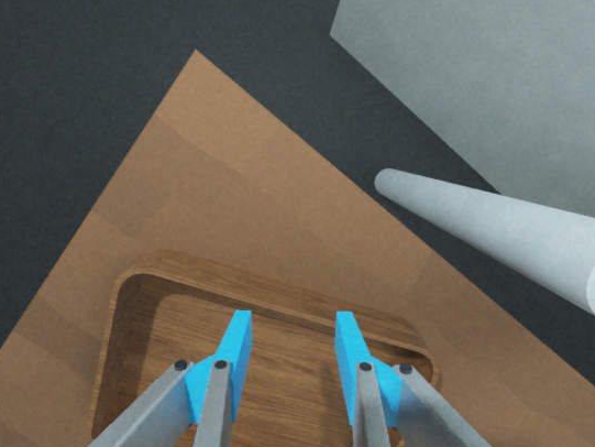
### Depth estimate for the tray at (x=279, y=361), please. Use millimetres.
326 millimetres

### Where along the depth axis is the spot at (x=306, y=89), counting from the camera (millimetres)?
1004 millimetres

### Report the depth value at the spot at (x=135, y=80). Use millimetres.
993 millimetres

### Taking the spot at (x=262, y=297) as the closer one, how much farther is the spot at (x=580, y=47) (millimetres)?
142 millimetres

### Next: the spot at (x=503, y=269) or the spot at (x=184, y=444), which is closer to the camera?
The spot at (x=184, y=444)

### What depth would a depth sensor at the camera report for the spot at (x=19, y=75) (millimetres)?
986 millimetres

